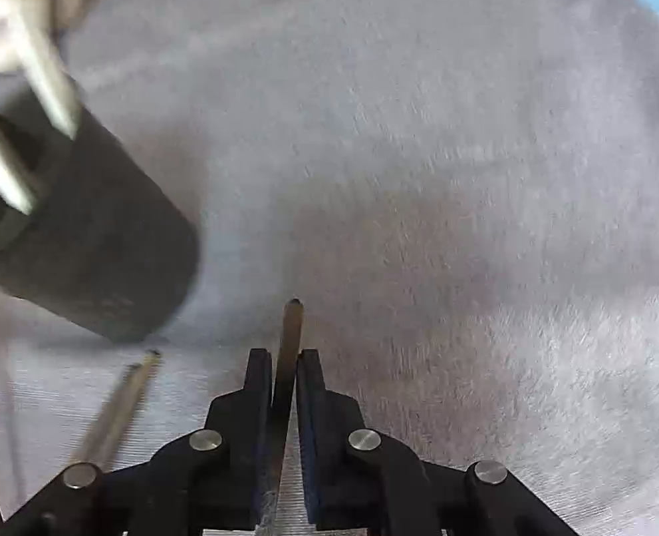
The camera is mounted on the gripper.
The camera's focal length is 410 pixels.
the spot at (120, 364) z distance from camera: 16cm
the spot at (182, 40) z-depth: 24cm
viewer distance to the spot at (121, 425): 15cm
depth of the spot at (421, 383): 14cm
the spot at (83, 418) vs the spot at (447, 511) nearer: the spot at (447, 511)
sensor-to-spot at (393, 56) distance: 20cm
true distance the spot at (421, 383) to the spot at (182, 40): 26cm
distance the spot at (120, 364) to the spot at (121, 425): 3cm
